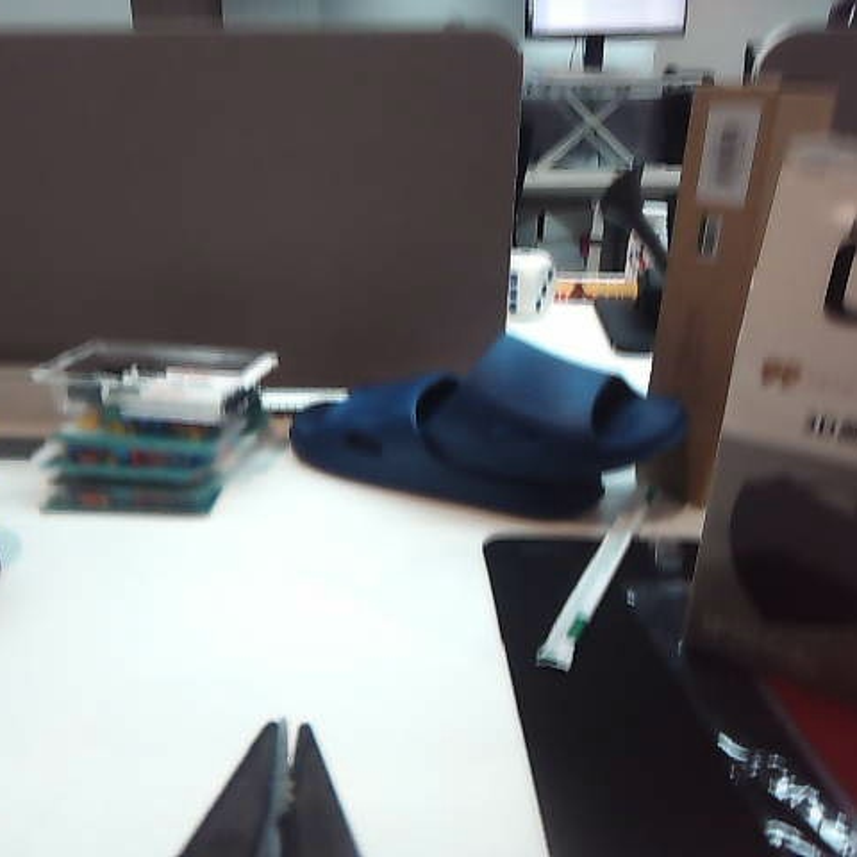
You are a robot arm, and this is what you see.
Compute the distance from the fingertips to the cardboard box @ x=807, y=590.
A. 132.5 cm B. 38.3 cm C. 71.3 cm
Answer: B. 38.3 cm
